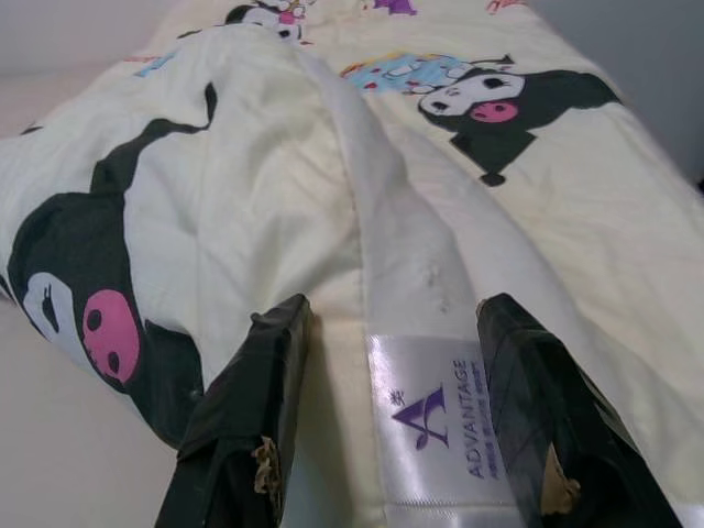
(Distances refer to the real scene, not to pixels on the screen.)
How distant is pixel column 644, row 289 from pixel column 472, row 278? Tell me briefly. Straight line: 149 millimeters.
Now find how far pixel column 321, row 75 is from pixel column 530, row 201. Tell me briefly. Straight line: 180 millimeters.
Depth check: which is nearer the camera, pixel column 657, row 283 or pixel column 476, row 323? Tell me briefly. It's pixel column 476, row 323.
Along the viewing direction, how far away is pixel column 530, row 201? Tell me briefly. The camera is 300 millimeters from pixel column 530, row 201.
